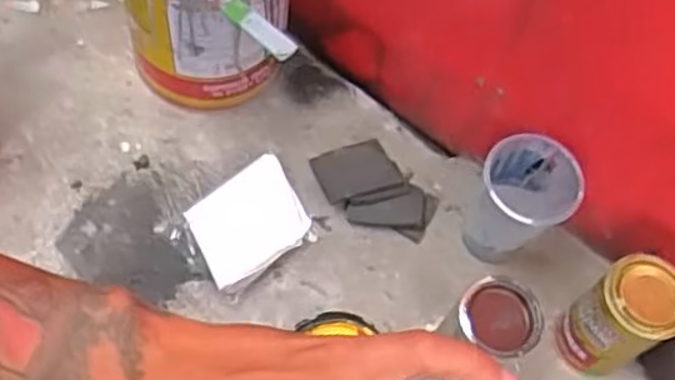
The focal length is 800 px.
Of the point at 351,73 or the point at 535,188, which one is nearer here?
the point at 535,188

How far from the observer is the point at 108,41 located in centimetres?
86.8

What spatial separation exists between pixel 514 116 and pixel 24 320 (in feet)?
1.884

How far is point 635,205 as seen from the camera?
0.734 meters

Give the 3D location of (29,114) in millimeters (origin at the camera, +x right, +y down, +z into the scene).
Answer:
(-318, -78, 818)

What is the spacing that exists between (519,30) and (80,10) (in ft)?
1.593

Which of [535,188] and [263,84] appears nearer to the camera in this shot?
[535,188]

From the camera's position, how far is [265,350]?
268mm

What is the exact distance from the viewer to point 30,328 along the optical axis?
0.854ft

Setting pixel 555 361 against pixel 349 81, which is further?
pixel 349 81

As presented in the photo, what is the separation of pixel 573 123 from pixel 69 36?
53.6 centimetres

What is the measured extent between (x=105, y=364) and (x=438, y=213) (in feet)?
1.914

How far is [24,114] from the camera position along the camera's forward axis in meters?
0.818

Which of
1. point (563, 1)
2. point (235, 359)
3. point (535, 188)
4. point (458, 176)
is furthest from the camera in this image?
point (458, 176)

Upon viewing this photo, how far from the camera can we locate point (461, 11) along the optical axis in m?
0.742

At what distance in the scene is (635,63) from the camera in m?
0.644

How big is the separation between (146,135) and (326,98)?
7.78 inches

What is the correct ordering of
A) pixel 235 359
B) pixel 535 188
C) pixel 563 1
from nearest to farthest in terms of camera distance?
1. pixel 235 359
2. pixel 563 1
3. pixel 535 188

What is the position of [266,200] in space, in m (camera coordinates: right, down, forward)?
(-0.070, 0.010, 0.784)

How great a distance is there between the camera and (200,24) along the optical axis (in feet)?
2.336

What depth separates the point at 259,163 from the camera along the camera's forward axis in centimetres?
80.5

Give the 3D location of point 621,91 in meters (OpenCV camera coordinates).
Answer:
(0.233, -0.080, 0.666)

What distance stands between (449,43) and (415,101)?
0.335ft
